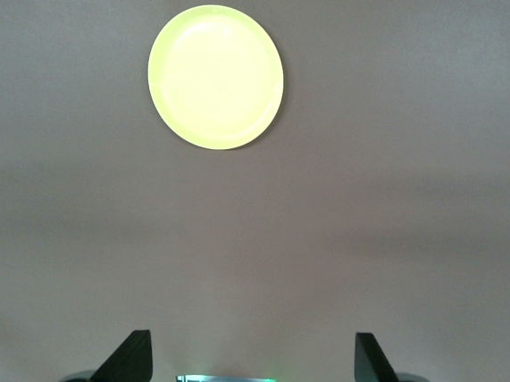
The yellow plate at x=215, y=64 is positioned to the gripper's left.
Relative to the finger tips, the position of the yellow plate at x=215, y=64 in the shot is higher.
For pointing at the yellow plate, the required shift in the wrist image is up.
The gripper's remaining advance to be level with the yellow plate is 343 mm.
